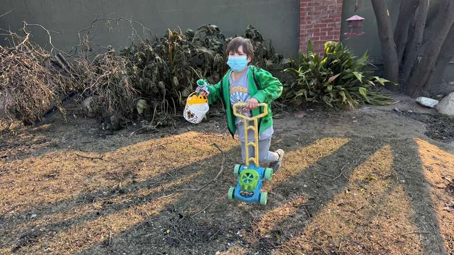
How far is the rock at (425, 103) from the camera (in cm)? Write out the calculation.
Edges: (415, 99), (437, 104)
Physical span ~ 36.4 cm
Apparent span = sqrt((437 - 415)**2 + (104 - 99)**2) = 23 px
Focal length ~ 300 px
Depth = focal length * physical span / apparent span = 300 * 36.4 / 23 = 474.8 cm
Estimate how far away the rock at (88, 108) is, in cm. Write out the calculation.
Edges: (89, 96), (89, 117)
Physical span ~ 34.0 cm
Apparent span = 117 - 96 = 21 px
Depth = focal length * physical span / apparent span = 300 * 34.0 / 21 = 485.7 cm
